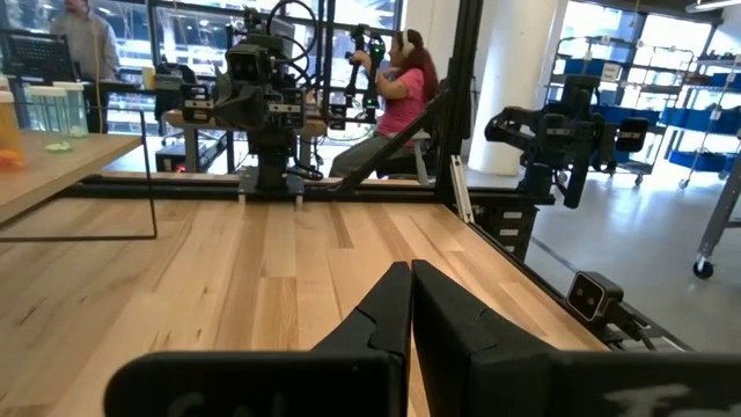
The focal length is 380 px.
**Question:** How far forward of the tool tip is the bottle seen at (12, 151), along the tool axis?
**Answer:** About 205 millimetres along the axis.

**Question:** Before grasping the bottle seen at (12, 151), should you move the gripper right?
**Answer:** No

